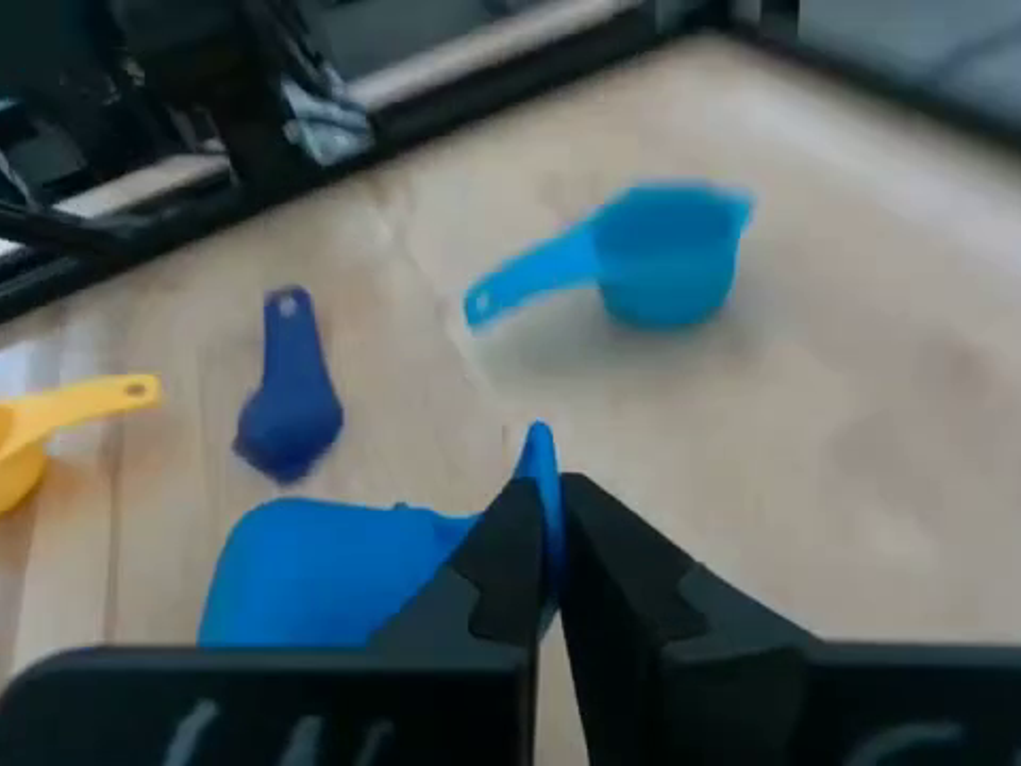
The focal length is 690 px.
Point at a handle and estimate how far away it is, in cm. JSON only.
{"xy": [560, 264], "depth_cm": 32.4}
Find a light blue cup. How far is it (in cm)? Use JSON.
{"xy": [649, 247], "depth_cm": 32.9}
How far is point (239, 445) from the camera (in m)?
0.338
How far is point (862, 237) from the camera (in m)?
0.342
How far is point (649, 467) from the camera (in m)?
0.279
